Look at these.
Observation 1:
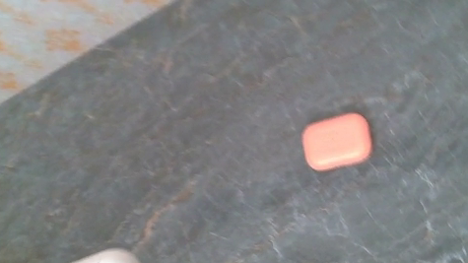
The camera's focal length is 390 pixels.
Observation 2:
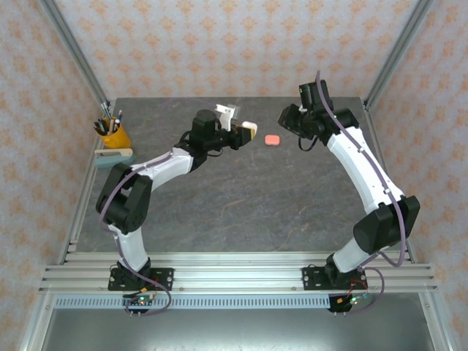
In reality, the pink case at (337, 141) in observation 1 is 0.060 meters wide.
